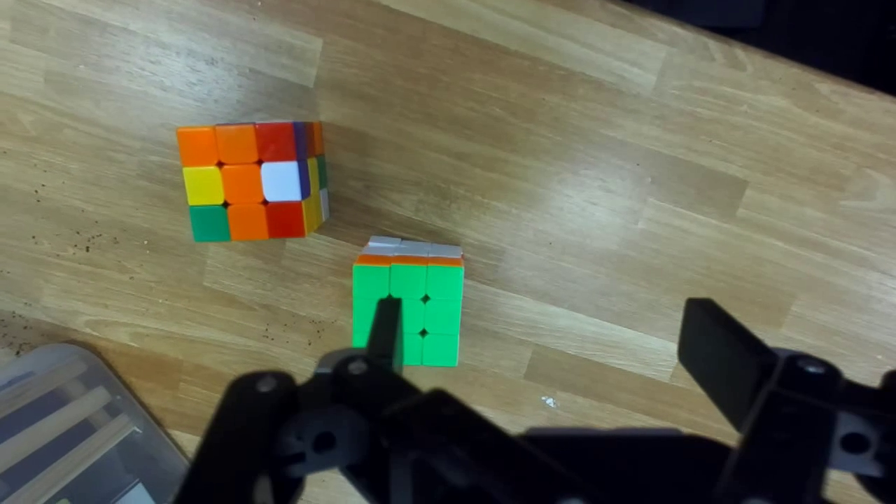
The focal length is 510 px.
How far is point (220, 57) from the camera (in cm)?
28.7
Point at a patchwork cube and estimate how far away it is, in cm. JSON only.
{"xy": [253, 163], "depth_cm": 24.3}
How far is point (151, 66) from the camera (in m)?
0.29
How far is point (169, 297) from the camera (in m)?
0.33
